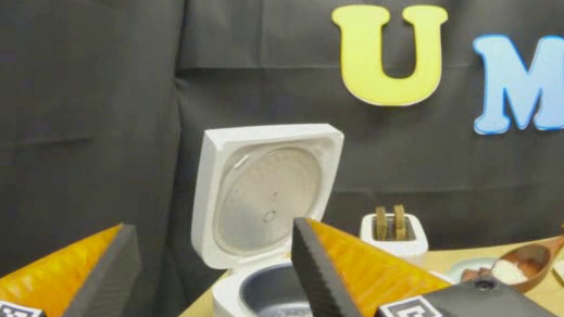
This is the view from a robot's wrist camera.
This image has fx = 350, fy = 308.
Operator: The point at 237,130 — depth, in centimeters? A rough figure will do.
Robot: Roughly 44 cm from the viewpoint.
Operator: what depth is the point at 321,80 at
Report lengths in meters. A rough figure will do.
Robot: The camera is 1.00 m from the point at 321,80.
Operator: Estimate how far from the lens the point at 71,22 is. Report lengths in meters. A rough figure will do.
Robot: I'd estimate 0.66 m.
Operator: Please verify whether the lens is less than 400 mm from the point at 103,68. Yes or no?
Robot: No.
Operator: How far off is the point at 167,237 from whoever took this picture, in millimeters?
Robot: Depth: 1173 mm.
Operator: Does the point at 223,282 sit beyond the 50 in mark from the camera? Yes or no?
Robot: No.
